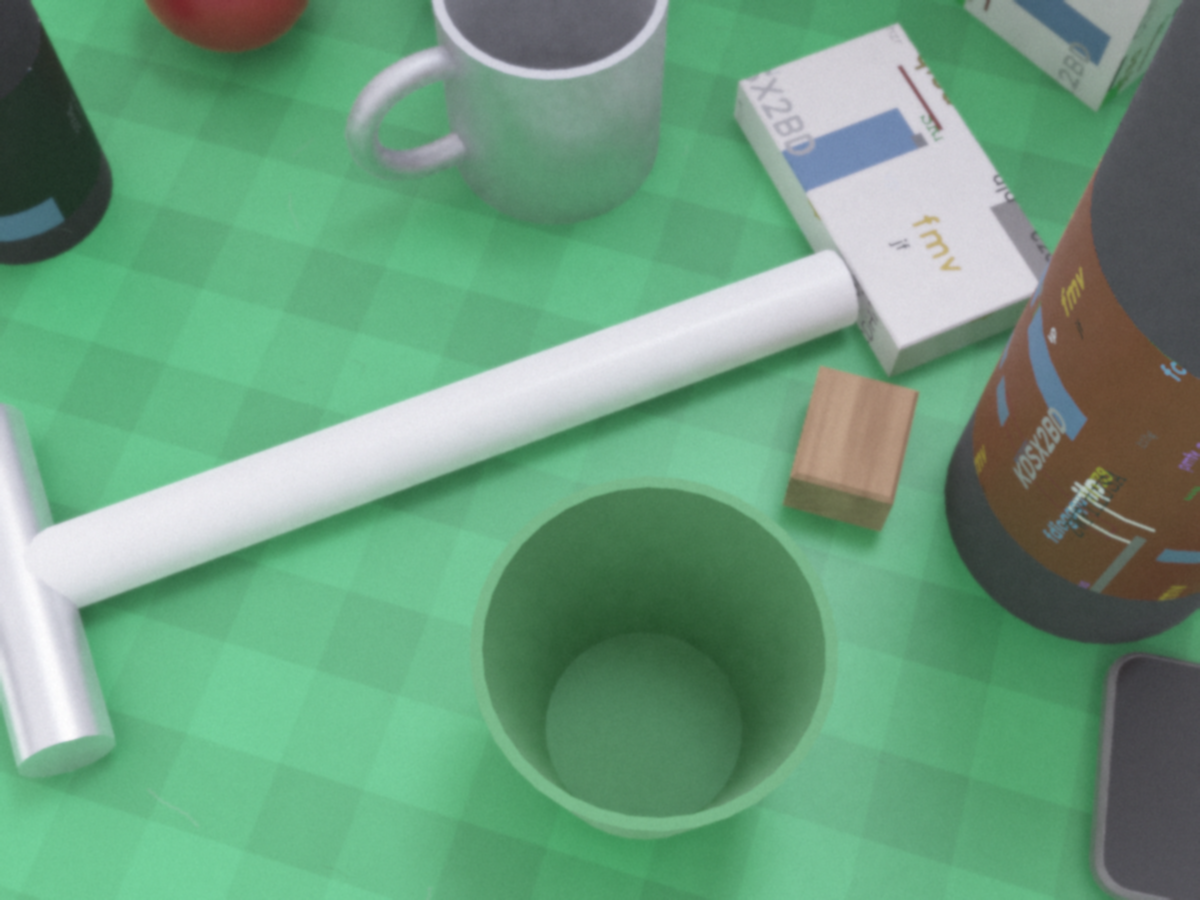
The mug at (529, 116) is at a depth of 469 mm.
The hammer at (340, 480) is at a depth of 458 mm.
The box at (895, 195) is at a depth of 504 mm.
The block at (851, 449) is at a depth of 461 mm.
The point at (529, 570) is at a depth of 398 mm.
